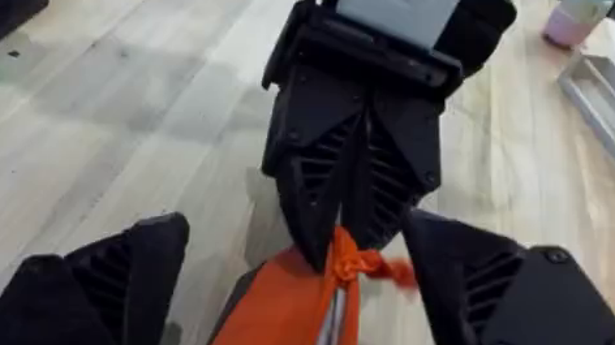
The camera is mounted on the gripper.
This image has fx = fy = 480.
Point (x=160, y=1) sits 47.7 centimetres from the camera.
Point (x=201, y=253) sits 30.3 centimetres from the camera.
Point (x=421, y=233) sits 16.9 centimetres from the camera.
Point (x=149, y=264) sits 15.4 centimetres from the camera.
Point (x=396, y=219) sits 23.6 centimetres from the camera.
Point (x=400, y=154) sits 24.4 centimetres from the camera.
